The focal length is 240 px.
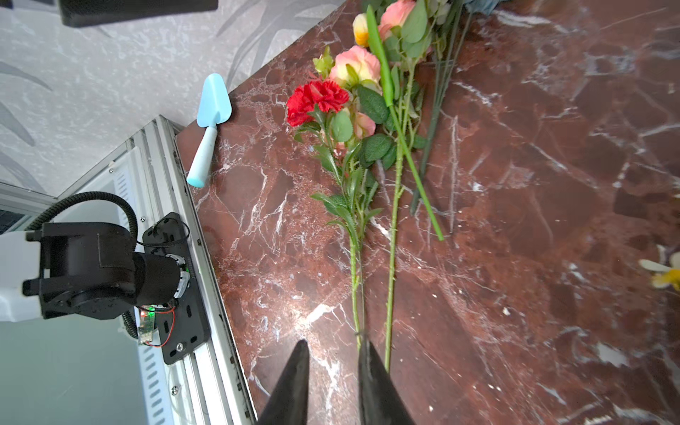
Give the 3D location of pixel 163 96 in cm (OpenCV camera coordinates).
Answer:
(-32.4, -21.2, 45.8)

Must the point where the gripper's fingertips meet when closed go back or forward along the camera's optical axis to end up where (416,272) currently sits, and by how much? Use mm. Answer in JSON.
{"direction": "forward", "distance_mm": 171}

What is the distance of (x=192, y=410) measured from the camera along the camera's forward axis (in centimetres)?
29.7

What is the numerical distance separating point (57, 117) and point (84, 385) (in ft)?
1.344

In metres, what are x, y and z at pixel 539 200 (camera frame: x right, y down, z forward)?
(0.218, -0.014, 0.251)

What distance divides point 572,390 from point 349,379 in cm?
19.8

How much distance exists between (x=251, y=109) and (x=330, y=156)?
0.212m

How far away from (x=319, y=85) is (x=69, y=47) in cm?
40.0

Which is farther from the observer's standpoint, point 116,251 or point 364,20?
point 364,20

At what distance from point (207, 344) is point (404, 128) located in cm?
36.4

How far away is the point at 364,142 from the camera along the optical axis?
0.317 meters

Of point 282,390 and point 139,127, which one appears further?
point 139,127

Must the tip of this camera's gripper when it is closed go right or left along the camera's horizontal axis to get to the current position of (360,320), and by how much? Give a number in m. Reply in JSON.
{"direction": "right", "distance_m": 0.031}

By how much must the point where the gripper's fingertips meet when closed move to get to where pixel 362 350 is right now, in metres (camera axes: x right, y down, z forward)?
(0.011, -0.004, -0.006)

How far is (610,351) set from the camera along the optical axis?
0.675 feet

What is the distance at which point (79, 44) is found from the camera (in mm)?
354

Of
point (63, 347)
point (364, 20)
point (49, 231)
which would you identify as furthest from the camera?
point (63, 347)

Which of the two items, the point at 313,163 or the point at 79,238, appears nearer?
the point at 79,238

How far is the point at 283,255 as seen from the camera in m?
0.319

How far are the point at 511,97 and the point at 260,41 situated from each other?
0.438 metres

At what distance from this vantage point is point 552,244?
0.237 meters

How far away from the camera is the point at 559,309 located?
22.3 cm

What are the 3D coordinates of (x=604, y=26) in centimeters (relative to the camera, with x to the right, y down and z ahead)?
(31.7, -20.4, 27.8)

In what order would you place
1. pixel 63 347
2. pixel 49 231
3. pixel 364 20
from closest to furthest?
1. pixel 49 231
2. pixel 364 20
3. pixel 63 347

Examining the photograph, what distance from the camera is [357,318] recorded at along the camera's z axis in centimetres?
25.6

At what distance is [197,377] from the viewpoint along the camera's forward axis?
308mm

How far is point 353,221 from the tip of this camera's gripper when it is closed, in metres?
0.179
